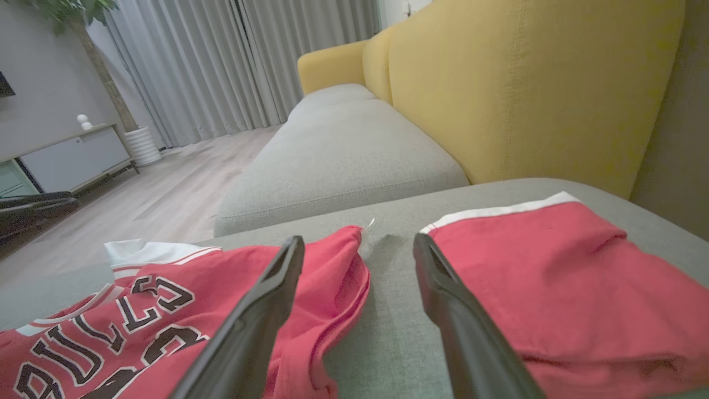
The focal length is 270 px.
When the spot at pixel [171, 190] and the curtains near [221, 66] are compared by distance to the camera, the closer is the spot at pixel [171, 190].
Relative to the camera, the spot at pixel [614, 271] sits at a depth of 0.19 m.
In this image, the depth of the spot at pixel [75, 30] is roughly 2.23 m.
